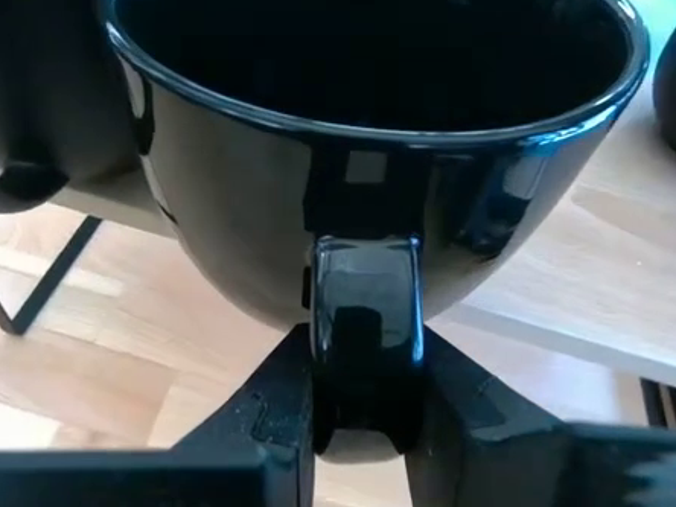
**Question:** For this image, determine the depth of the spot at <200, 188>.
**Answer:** Maybe 86 mm.

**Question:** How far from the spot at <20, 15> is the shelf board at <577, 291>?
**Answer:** roughly 189 mm

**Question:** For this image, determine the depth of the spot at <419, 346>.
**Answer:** Depth: 80 mm.

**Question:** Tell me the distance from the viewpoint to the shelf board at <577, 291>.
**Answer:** It's 187 mm away.

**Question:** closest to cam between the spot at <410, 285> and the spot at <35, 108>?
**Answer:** Should be the spot at <410, 285>.

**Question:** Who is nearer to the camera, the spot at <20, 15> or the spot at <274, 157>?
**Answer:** the spot at <274, 157>

